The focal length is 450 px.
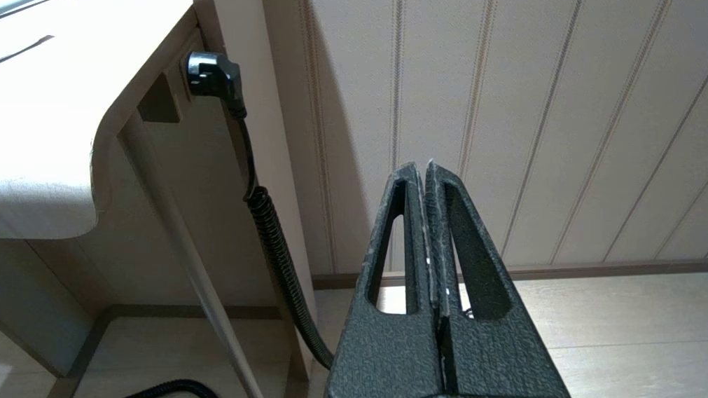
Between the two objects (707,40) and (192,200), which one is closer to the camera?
(707,40)

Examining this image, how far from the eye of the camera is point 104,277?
1.05 m

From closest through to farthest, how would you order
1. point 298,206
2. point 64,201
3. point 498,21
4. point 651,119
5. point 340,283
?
1. point 64,201
2. point 498,21
3. point 651,119
4. point 298,206
5. point 340,283

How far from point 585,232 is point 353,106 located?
0.61 meters

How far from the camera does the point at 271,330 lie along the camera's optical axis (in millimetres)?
1084

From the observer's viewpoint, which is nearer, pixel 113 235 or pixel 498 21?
pixel 498 21

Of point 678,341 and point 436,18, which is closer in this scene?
point 436,18

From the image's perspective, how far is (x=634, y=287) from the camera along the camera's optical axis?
1.02 metres

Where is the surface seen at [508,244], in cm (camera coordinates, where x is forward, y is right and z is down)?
(101.4, 35.4, 10.4)

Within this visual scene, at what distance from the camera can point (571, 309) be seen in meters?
1.00

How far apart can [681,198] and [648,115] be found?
10.57 inches

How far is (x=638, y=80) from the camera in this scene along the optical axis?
2.255ft

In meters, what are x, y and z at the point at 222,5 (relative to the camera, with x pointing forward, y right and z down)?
(0.407, -0.117, -0.174)

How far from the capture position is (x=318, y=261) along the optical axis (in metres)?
1.06

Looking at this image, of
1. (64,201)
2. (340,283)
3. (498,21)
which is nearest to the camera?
(64,201)

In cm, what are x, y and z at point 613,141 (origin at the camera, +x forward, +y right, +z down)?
(78.1, 47.1, -10.5)

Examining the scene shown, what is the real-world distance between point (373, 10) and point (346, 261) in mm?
599

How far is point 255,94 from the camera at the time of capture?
1.761 feet

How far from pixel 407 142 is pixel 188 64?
1.600 ft

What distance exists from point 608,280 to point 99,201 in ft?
3.62

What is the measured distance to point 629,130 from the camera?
0.76m

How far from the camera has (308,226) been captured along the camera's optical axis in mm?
967

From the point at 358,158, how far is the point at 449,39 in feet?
0.89
